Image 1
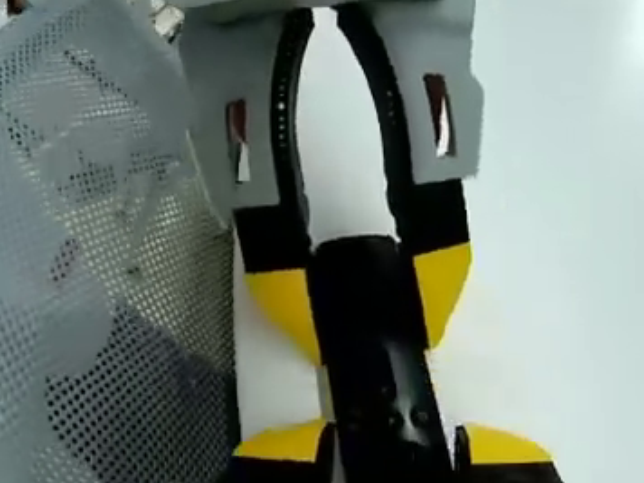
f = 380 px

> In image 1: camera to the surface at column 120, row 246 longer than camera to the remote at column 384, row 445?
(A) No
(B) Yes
(B) Yes
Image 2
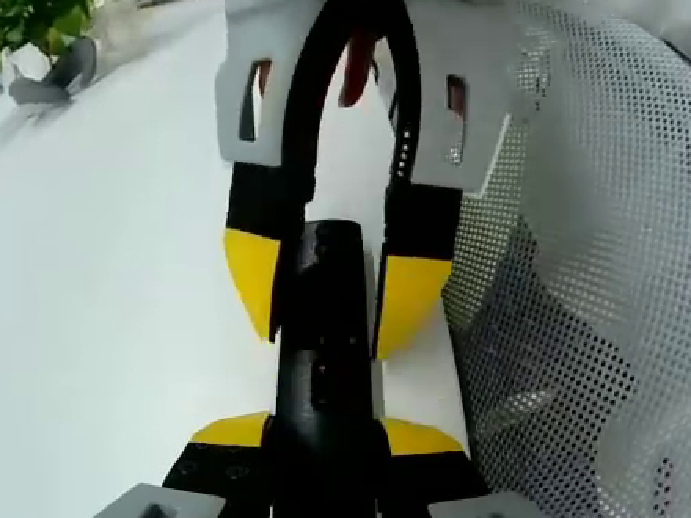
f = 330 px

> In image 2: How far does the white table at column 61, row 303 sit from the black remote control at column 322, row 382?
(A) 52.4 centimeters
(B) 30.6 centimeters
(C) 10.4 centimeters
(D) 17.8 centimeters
(D) 17.8 centimeters
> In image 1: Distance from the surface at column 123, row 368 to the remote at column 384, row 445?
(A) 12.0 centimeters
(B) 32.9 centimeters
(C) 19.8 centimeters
(A) 12.0 centimeters
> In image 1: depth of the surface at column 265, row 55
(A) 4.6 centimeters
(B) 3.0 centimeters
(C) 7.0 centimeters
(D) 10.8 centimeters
(D) 10.8 centimeters
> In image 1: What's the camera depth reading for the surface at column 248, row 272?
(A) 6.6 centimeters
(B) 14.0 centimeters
(B) 14.0 centimeters
